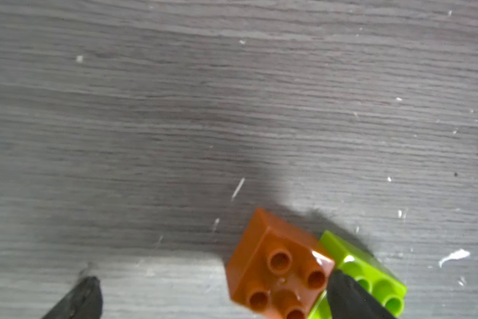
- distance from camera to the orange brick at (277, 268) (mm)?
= 101
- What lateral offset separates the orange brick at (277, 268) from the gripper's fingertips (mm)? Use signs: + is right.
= +24
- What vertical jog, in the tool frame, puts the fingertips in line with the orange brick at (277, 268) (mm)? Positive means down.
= -3
